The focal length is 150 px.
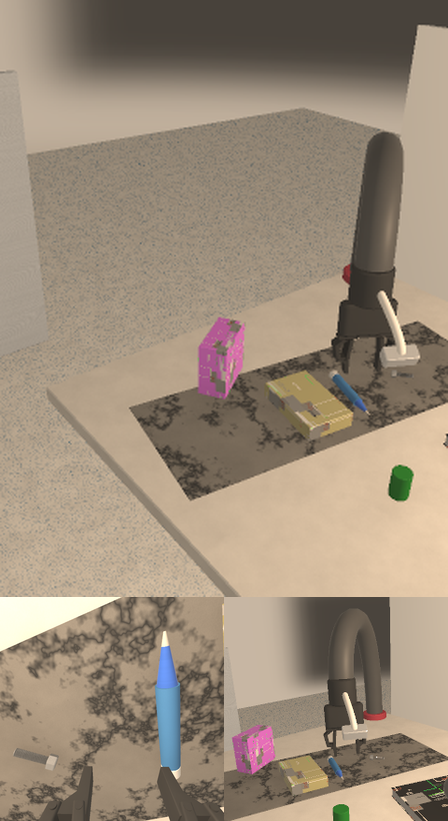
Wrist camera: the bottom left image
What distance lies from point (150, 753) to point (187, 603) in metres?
0.117

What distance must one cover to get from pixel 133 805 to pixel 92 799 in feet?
0.158

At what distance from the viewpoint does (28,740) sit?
0.434 feet

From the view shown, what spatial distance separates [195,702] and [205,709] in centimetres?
1.1

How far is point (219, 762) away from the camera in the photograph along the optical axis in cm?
14.7

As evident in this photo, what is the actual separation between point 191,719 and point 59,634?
12.0 cm

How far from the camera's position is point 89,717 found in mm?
123

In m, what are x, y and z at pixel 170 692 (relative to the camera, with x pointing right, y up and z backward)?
(0.038, 0.011, -0.098)

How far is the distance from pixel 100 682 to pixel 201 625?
0.246ft

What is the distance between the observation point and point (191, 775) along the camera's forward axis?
0.504 ft

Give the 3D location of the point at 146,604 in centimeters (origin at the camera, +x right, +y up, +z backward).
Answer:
(2.1, 6.4, -9.1)

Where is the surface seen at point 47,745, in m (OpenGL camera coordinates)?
(-0.060, -0.034, -0.135)

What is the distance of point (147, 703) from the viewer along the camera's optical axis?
0.119 meters

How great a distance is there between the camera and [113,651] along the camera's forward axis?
102 millimetres

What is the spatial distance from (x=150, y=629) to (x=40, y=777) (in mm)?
169

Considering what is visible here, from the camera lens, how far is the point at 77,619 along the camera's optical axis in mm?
93

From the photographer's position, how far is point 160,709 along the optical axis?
0.107 m

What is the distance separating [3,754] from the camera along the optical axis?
13.9 centimetres
